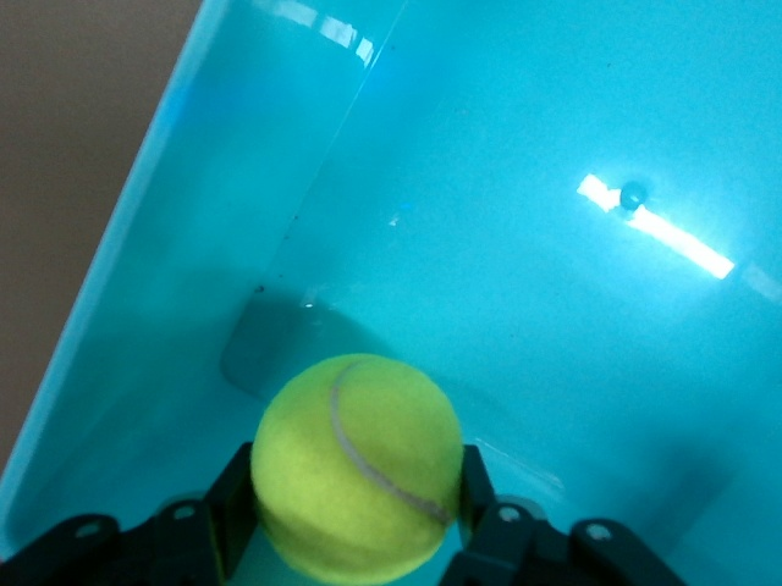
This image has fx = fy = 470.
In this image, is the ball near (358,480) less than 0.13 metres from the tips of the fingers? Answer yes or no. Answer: Yes
